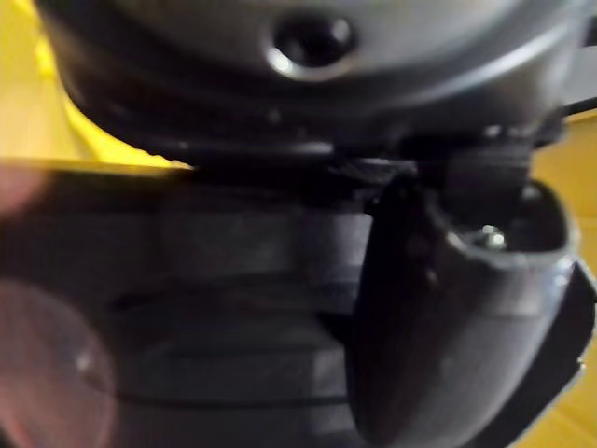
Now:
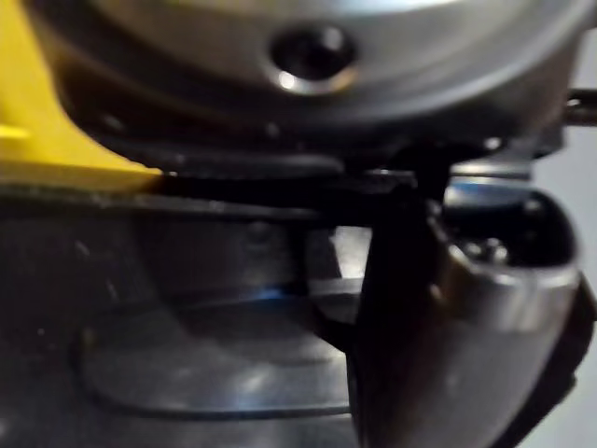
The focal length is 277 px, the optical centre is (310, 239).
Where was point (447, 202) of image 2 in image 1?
moved
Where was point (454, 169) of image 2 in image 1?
moved
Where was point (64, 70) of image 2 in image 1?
on the gripper
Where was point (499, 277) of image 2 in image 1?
moved
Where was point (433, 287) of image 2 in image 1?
on the gripper
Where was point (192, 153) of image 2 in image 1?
on the gripper
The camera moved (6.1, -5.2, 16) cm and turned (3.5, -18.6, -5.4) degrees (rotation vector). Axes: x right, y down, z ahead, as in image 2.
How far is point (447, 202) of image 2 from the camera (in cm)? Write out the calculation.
In image 1: it moved, so can't triangulate
Estimated depth ~ 5.1 cm
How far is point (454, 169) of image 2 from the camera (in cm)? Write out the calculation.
In image 1: it moved, so can't triangulate
Estimated depth ~ 5.0 cm
